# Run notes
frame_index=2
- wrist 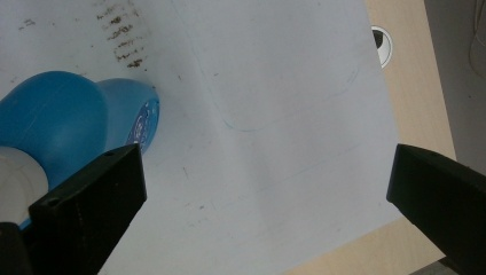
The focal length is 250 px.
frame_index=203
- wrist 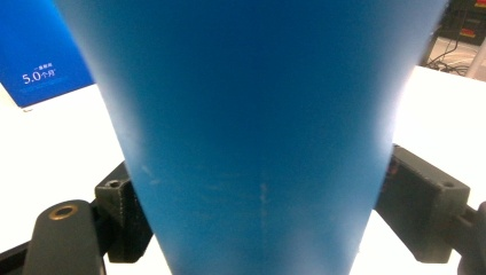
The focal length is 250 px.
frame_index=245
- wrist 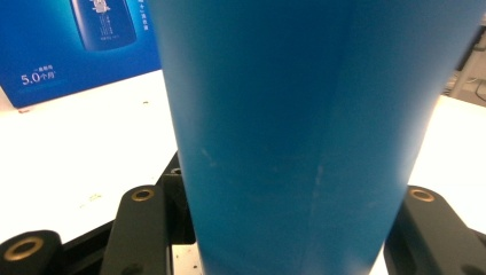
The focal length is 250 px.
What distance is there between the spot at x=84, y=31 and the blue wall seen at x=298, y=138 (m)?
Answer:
0.347
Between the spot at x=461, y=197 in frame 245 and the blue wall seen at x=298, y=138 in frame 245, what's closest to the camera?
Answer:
blue wall seen at x=298, y=138 in frame 245
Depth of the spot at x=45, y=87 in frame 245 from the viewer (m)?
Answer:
0.296
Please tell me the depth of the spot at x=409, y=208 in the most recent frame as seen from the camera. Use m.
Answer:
0.069
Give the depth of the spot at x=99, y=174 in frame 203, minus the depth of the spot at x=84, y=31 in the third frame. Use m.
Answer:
-0.093
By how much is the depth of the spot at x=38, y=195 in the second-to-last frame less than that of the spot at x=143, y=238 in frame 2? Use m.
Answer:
0.106
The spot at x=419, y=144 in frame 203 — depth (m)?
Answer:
0.212
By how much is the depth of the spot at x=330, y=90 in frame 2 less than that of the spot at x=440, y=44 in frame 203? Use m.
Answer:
1.614
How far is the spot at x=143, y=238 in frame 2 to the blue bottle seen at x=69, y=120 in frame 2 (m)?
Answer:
0.225
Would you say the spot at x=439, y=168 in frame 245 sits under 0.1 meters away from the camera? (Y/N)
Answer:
N
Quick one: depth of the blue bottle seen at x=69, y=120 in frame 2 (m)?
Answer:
0.114
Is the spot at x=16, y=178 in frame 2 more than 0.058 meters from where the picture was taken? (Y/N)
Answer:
Y
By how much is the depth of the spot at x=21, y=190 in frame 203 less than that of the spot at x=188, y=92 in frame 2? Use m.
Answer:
0.079
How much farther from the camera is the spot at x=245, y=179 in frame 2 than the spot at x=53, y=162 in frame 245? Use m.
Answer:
0.085
